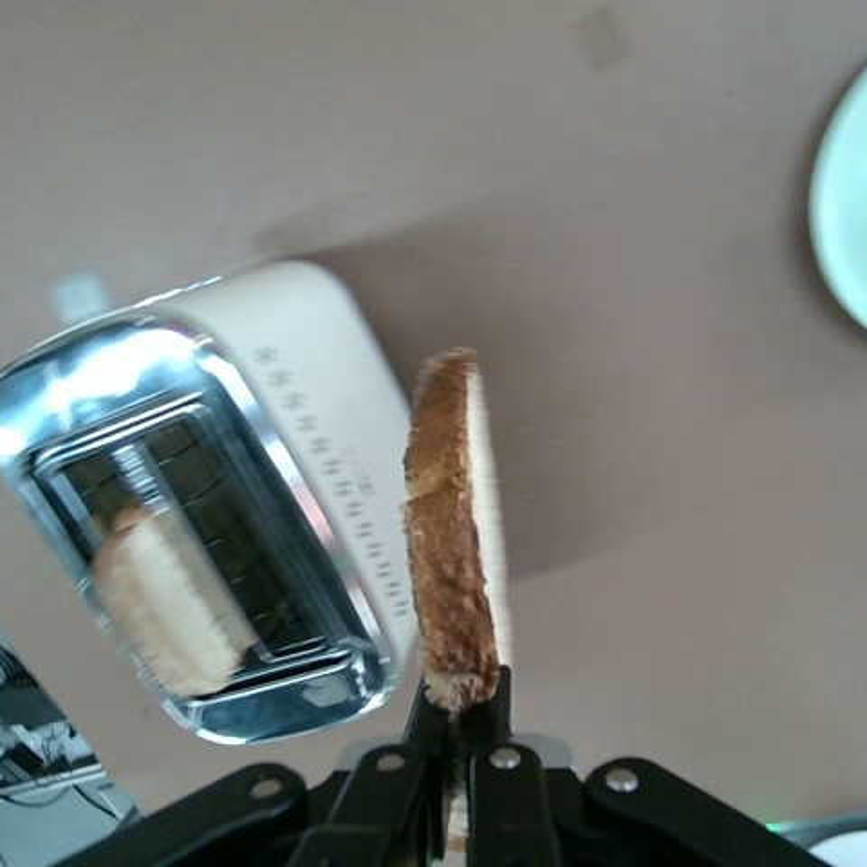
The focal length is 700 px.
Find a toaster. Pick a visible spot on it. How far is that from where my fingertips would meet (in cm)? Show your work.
Where the fingertips would meet: at (467, 705), depth ≈ 16.4 cm
Toaster: at (226, 410), depth ≈ 32.4 cm
Forward = object depth − fingertip depth = 32.4 − 16.4 = 16.0 cm
Right of the fingertips ≈ -12.2 cm
Down from the fingertips ≈ -7.6 cm
Total distance = √(forward² + right² + down²) = √(16.0² + (-12.2)² + (-7.6)²) = 21.5 cm
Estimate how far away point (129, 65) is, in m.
0.442
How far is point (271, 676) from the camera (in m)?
0.384
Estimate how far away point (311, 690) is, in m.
0.384
